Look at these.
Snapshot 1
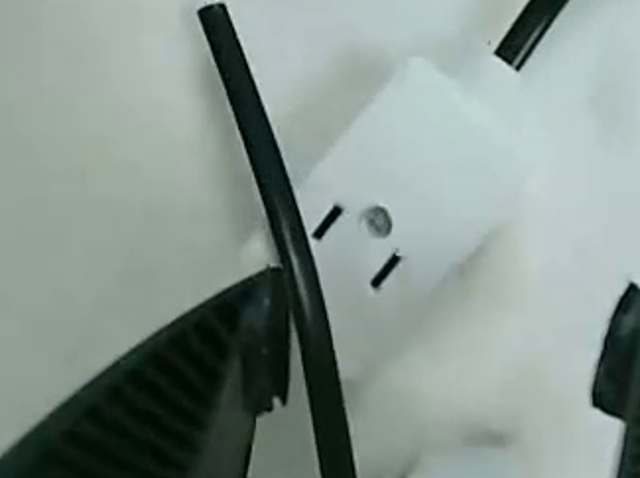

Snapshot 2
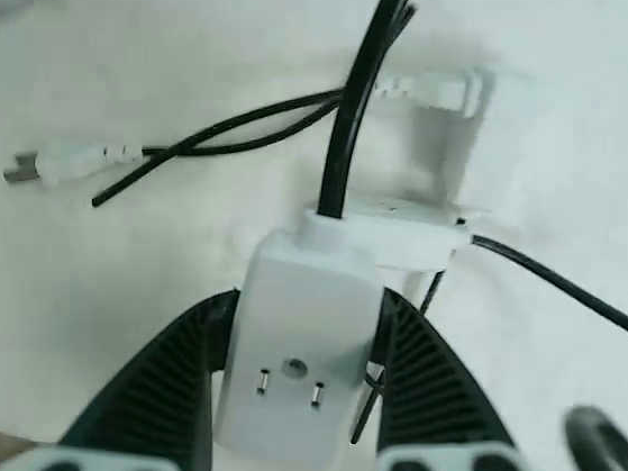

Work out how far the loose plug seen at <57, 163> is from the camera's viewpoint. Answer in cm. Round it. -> 22 centimeters.
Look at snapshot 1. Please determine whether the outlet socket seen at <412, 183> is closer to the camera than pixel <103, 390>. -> Nope.
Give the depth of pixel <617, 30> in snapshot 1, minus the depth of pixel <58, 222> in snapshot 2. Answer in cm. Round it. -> -8 centimeters.
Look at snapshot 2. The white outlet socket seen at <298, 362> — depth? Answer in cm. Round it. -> 13 centimeters.
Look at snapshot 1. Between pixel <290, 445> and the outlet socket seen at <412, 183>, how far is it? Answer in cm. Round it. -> 6 centimeters.
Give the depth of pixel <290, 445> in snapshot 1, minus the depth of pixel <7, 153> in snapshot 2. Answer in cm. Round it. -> -5 centimeters.
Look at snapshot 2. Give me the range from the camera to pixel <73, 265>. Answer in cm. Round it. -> 24 centimeters.
